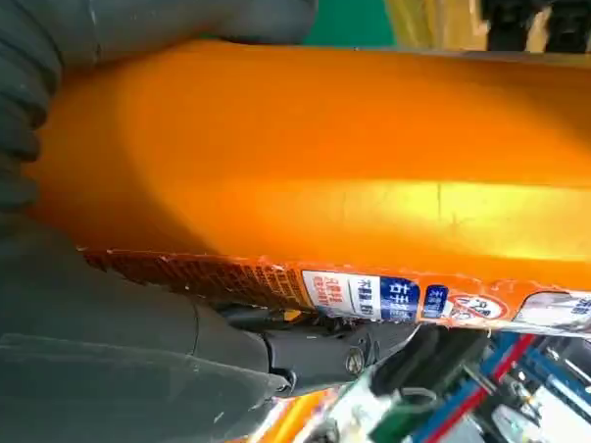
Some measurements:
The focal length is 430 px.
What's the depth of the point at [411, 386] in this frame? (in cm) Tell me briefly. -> The range from the camera to the point at [411, 386] is 95.4 cm.
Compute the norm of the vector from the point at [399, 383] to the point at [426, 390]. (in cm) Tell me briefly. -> The 3D distance between the point at [399, 383] and the point at [426, 390] comes to 11.2 cm.
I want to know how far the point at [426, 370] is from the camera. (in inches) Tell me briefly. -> Along the camera's viewing axis, the point at [426, 370] is 38.0 in out.
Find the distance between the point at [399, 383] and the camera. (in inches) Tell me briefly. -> The z-distance from the camera to the point at [399, 383] is 34.9 in.
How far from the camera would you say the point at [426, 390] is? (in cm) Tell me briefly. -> From where the picture was taken, the point at [426, 390] is about 95.2 cm away.
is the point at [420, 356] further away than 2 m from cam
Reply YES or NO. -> NO
